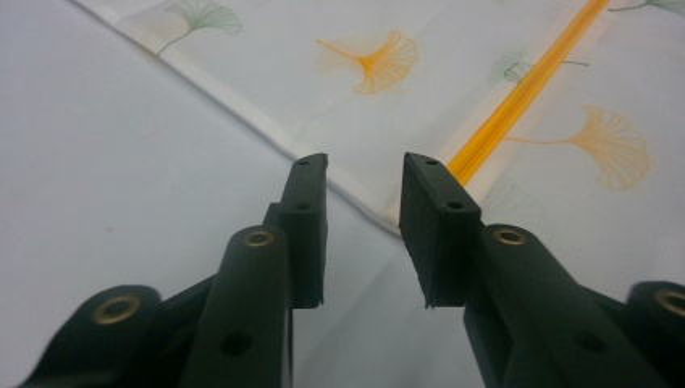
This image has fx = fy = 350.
Question: Find the zipper. Give the pixel, then the depth in centimetres. Format: JSON
Answer: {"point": [525, 89], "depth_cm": 19.7}

Question: Checking: how far is the spot at <130, 298> from my camera right now (centimetres)? Format: JSON
Answer: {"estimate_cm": 6.1}

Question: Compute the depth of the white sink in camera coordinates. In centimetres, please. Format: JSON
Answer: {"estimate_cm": null}

